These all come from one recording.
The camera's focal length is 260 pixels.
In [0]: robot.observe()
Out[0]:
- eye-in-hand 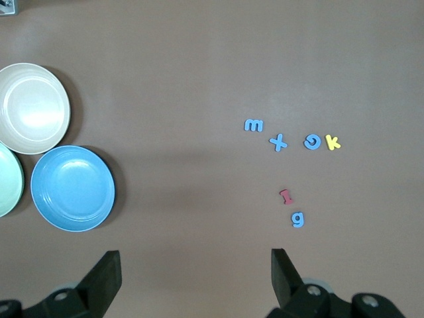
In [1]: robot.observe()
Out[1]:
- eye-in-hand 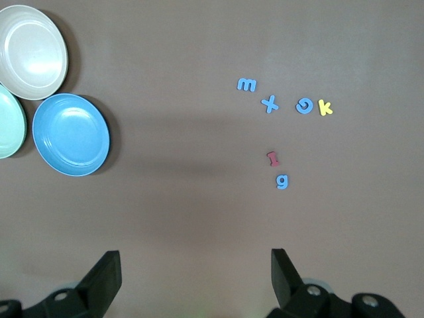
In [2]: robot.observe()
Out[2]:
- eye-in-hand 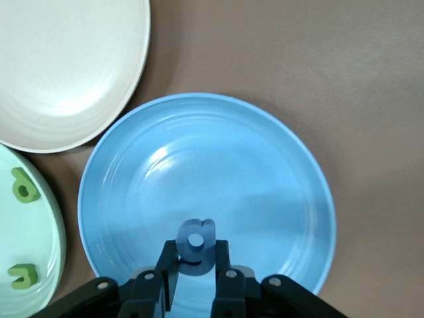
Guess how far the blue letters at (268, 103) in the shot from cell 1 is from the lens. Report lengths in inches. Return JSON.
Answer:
{"result_in": 21.2}
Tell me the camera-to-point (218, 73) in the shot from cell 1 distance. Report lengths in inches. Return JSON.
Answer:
{"result_in": 21.3}
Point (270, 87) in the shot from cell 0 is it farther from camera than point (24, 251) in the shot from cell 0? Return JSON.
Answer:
{"result": false}
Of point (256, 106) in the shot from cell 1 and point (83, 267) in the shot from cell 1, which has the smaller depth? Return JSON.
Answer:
{"result": "point (256, 106) in the shot from cell 1"}
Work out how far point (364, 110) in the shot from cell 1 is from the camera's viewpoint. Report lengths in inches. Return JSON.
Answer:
{"result_in": 20.3}
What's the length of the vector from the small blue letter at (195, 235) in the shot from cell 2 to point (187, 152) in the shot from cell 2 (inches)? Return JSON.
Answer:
{"result_in": 3.1}
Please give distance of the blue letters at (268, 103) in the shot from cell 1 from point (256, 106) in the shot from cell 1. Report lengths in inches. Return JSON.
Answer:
{"result_in": 1.0}
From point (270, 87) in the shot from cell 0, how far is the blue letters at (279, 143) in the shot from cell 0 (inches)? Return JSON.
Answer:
{"result_in": 4.6}
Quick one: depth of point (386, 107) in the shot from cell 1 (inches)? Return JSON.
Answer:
{"result_in": 20.1}
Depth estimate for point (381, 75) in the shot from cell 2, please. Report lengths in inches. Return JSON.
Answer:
{"result_in": 7.1}
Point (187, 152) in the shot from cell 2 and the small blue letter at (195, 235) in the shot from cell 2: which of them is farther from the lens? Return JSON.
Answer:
{"result": "point (187, 152) in the shot from cell 2"}
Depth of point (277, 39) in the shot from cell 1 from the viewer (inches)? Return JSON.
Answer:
{"result_in": 20.1}
